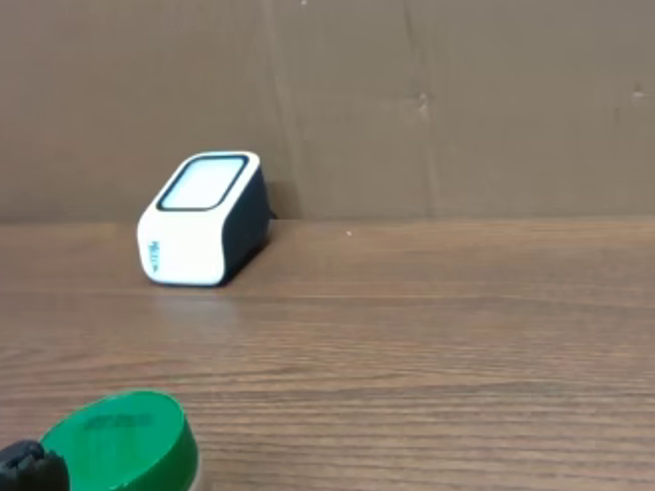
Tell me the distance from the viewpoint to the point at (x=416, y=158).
Its depth is about 0.636 meters.
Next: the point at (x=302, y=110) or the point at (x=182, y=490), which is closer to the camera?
The point at (x=182, y=490), I think.
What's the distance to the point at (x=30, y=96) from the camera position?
I'd estimate 0.794 meters.
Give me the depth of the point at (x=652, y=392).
The depth is 0.364 meters.
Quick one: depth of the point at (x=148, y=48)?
0.699 meters, roughly.
